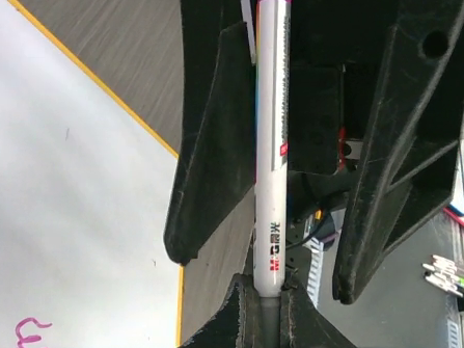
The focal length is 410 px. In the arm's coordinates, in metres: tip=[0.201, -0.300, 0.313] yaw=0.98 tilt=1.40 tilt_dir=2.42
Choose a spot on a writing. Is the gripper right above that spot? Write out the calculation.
Writing: at (24, 340)
Spot straight below the gripper: (268, 280)
Gap right in the image ~ -0.055 m
Gap up in the image ~ 0.004 m
Image right, in the arm's axes = (cos(yaw), sin(yaw)) = (cos(0.98), sin(0.98)) = (0.557, 0.830)
Image up, in the arm's axes = (-sin(yaw), cos(yaw)) = (-0.830, 0.557)
Move = gap right * image right + gap up * image up = -0.055 * (0.557, 0.830) + 0.004 * (-0.830, 0.557) = (-0.034, -0.043) m
New position = tip + move = (0.201, -0.300) + (-0.034, -0.043) = (0.167, -0.343) m
Distance to move = sqrt((-0.034)**2 + (-0.043)**2) = 0.055 m
Lined up (within 0.02 m)? 0.055 >= 0.02, so no
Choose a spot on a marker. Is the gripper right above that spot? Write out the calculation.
Marker: at (269, 243)
Spot straight below the gripper: (268, 280)
Gap right in the image ~ -0.017 m
Gap up in the image ~ 0.002 m
Image right, in the arm's axes = (cos(yaw), sin(yaw)) = (cos(0.98), sin(0.98)) = (0.557, 0.830)
Image up, in the arm's axes = (-sin(yaw), cos(yaw)) = (-0.830, 0.557)
Move = gap right * image right + gap up * image up = -0.017 * (0.557, 0.830) + 0.002 * (-0.830, 0.557) = (-0.011, -0.013) m
New position = tip + move = (0.201, -0.300) + (-0.011, -0.013) = (0.190, -0.313) m
Distance to move = sqrt((-0.011)**2 + (-0.013)**2) = 0.017 m
Lined up (within 0.02 m)? 0.017 < 0.02, so yes
